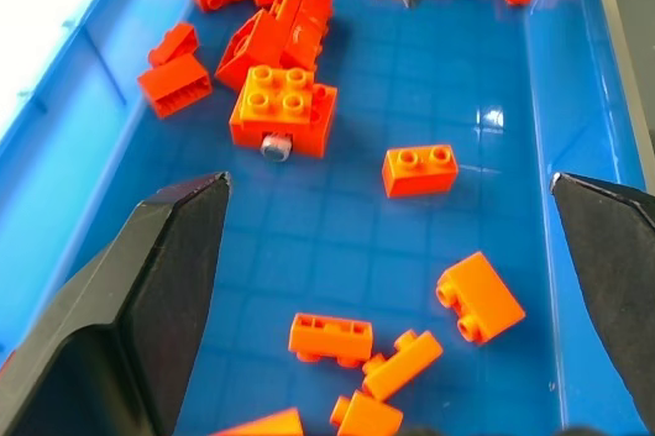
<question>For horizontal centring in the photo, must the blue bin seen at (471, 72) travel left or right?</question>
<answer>left</answer>
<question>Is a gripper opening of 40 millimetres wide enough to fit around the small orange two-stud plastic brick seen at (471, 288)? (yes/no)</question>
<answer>yes</answer>
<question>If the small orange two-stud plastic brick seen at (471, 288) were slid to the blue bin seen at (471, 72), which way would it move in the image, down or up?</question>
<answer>up</answer>
